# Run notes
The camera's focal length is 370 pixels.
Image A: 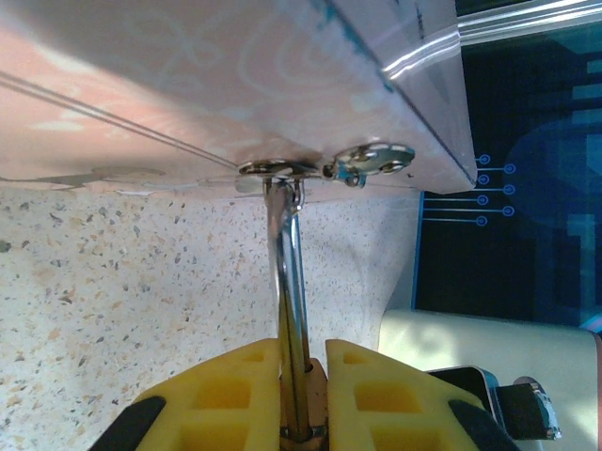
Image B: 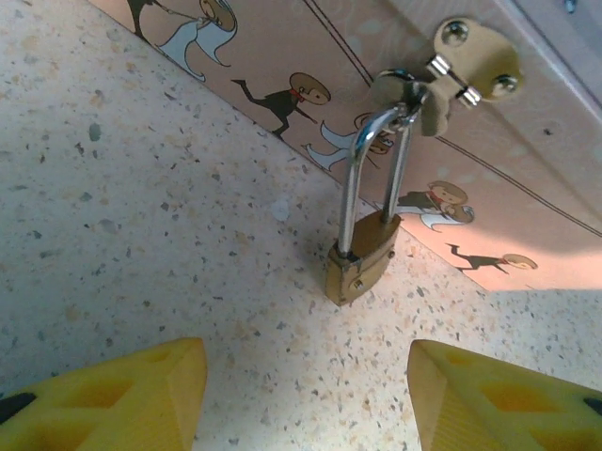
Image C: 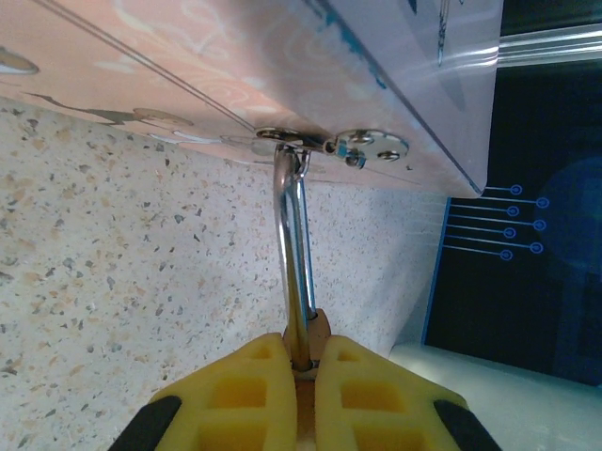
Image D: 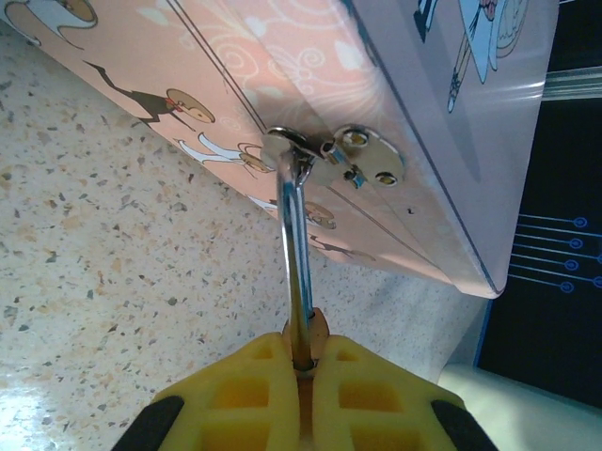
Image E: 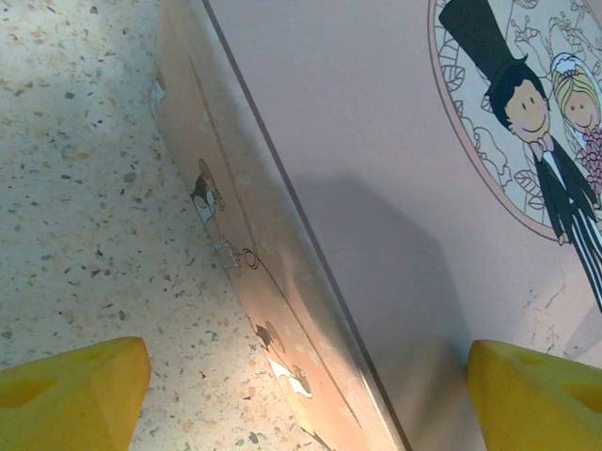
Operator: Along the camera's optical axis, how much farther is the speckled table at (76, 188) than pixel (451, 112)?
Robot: about 1.2 inches
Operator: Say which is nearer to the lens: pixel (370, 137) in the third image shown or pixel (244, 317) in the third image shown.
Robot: pixel (370, 137) in the third image shown
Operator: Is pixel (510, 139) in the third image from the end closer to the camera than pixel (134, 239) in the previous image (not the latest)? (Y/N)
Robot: N
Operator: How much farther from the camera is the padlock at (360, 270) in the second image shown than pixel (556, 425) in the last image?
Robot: 2.3 inches
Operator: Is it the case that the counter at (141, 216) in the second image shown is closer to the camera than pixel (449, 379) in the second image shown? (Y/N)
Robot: N
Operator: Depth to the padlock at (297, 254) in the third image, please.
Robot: about 3.1 inches
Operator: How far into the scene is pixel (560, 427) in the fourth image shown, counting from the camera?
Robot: about 13.6 inches
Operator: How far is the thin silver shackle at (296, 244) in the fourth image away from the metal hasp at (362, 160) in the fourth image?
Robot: about 1.0 inches
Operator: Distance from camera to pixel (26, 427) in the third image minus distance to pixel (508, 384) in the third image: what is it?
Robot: about -9.4 inches
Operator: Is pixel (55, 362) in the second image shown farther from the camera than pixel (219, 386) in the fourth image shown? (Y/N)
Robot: Y
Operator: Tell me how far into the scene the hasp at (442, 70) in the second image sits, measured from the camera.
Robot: about 3.1 inches
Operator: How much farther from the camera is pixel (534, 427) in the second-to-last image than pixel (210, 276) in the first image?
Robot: 7.2 inches
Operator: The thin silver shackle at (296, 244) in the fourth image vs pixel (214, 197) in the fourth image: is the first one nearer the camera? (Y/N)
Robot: Y
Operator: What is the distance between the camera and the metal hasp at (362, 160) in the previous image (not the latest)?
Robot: about 3.3 inches
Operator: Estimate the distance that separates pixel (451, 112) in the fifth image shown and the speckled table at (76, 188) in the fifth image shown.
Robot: about 5.3 inches
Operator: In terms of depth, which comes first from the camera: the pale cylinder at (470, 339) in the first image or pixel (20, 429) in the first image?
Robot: pixel (20, 429) in the first image
